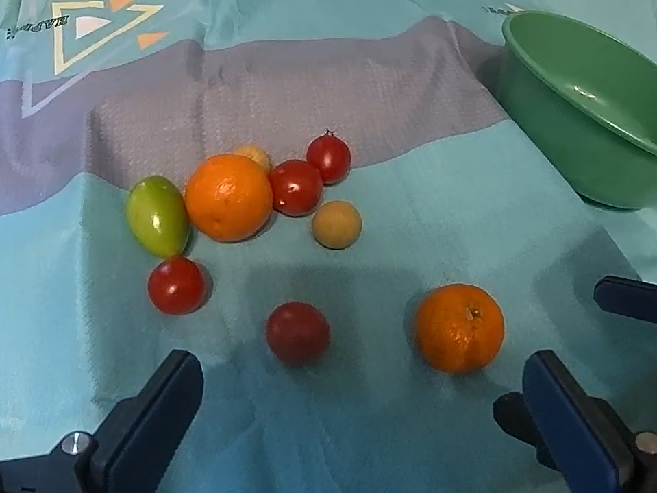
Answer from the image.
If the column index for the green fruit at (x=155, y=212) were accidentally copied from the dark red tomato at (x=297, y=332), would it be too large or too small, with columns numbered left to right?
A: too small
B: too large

B

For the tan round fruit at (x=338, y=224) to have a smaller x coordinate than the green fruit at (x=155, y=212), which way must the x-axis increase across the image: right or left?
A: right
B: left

B

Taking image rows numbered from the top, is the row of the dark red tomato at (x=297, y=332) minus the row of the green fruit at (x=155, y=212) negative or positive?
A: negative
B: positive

B

